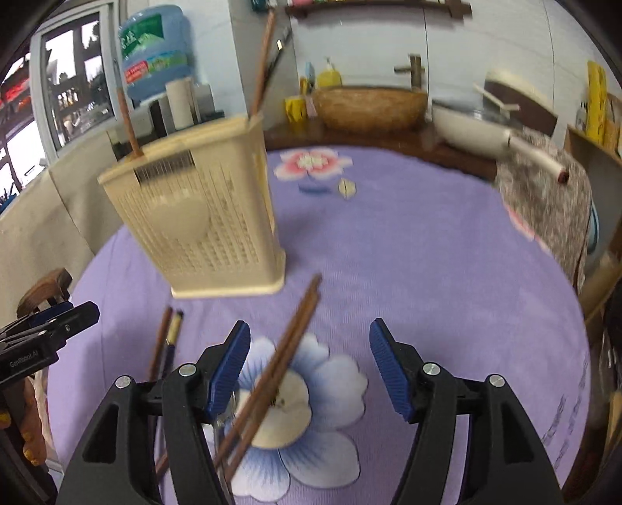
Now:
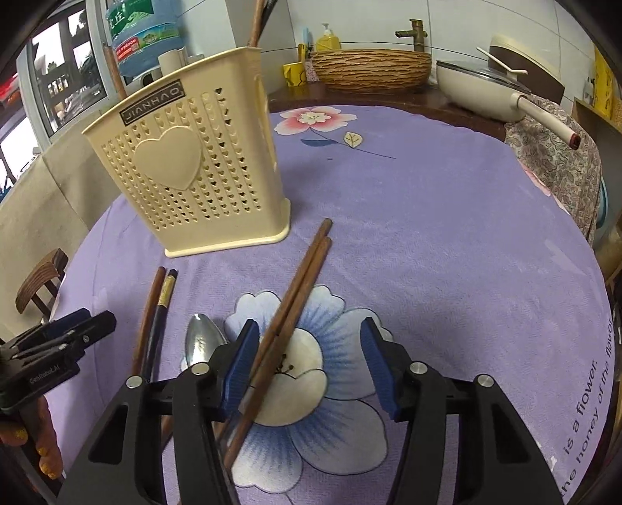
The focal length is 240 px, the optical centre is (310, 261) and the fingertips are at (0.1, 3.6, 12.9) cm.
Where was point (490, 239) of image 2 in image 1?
[467, 292]
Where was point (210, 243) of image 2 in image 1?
[213, 289]
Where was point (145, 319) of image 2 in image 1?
[155, 354]
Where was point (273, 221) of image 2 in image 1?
[270, 274]
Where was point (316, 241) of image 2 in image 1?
[307, 295]
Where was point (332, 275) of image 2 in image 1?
[320, 325]
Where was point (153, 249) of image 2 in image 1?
[160, 286]
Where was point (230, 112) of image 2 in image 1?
[234, 183]
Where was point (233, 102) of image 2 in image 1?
[236, 175]
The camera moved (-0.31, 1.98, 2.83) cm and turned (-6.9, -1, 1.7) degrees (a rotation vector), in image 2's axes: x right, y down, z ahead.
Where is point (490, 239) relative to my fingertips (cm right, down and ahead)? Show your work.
In image 1: (467, 292)
Lens distortion: too large to triangulate
Depth by eye: about 16.3 cm
Right of the camera: about 15.5 cm
Down from the camera: about -2.0 cm
From the fingertips = (right, down, depth) - fingertips = (15.5, -2.0, 16.3) - (0.1, 3.6, 12.9) = (15.4, -5.6, 3.4) cm
Between the fingers? no
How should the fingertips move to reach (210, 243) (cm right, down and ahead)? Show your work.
In image 1: (213, 289)
Lens distortion: too large to triangulate
Depth by eye: about 20.5 cm
Right of the camera: about -9.2 cm
Down from the camera: about -1.6 cm
From the fingertips = (right, down, depth) - fingertips = (-9.2, -1.6, 20.5) - (0.1, 3.6, 12.9) = (-9.3, -5.2, 7.6) cm
Between the fingers? no
